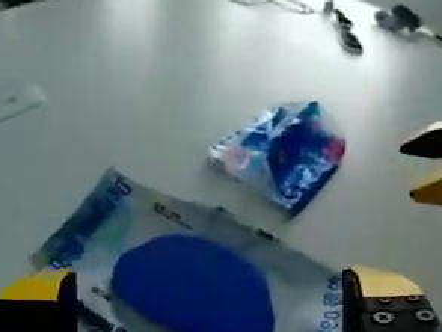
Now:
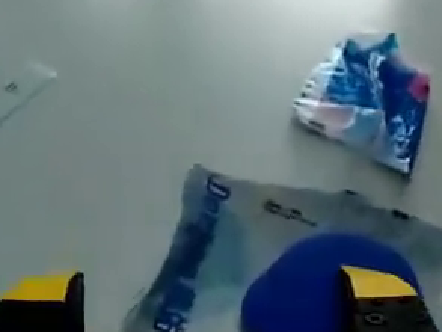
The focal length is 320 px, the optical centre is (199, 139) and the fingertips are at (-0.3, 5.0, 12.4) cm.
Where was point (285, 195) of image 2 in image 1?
[172, 202]
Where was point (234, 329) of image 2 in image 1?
[104, 281]
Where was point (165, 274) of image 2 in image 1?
[66, 229]
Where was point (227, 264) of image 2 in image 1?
[111, 236]
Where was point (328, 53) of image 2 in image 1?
[258, 115]
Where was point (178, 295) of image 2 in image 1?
[72, 246]
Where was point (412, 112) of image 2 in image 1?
[318, 167]
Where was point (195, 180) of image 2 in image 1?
[107, 176]
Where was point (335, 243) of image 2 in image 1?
[199, 243]
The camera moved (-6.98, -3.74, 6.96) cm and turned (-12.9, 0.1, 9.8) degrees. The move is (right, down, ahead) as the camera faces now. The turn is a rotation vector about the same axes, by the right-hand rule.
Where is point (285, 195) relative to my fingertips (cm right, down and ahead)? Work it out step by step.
Match in image 1: (172, 202)
Lens distortion: small
With the camera's turn undone = (172, 202) rotated by (12.9, -0.1, -9.8) degrees = (177, 133)
Shift in x = 177 - 285 = -108 px
Pixels from centre = 177 - 199 = -22 px
Depth = (focal length · move right - pixels from centre · move ahead) / shift = (320 · (-6.98) - (-22) · 6.96) / (-108) = (-2233.6 - (-153.12)) / (-108) = -2080.48 / (-108) = 19.3 cm
Right of the camera ≈ 5.4 cm
Down from the camera ≈ 3.5 cm
Offset = (right, down, depth) - fingertips = (5.4, 3.5, 19.3) - (-0.3, 5.0, 12.4) = (5.7, -1.5, 6.9) cm
Would closing now pinch that exact spot? no
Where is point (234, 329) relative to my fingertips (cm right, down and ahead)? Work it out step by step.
Match in image 1: (104, 281)
Lens distortion: large, but it has little effect on this depth
With the camera's turn undone = (104, 281) rotated by (12.9, -0.1, -9.8) degrees = (128, 214)
Shift in y = 214 - 329 = -115 px
Pixels from centre = 214 - 139 = 75 px
Depth = (focal length · move down - pixels from centre · move ahead) / shift = (320 · (-3.74) - 75 · 6.96) / (-115) = (-1196.8 - 522) / (-115) = -1718.8 / (-115) = 14.9 cm
Right of the camera ≈ 1.9 cm
Down from the camera ≈ 10.1 cm
Offset = (right, down, depth) - fingertips = (1.9, 10.1, 14.9) - (-0.3, 5.0, 12.4) = (2.2, 5.1, 2.5) cm
Would closing now pinch that exact spot? no
